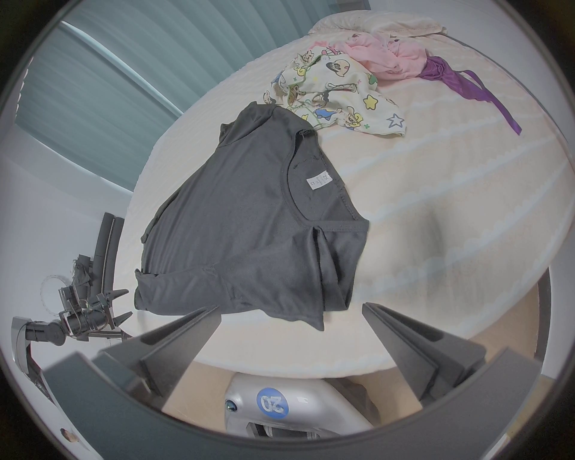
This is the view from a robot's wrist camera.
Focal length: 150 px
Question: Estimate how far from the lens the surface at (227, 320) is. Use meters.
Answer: I'd estimate 0.200 m.

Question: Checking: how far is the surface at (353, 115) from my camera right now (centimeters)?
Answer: That's 19.0 cm.

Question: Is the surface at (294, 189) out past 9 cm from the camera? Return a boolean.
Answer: true

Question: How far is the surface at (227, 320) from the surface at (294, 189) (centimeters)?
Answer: Looks like 21.5 cm.

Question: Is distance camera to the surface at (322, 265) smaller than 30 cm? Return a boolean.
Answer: true

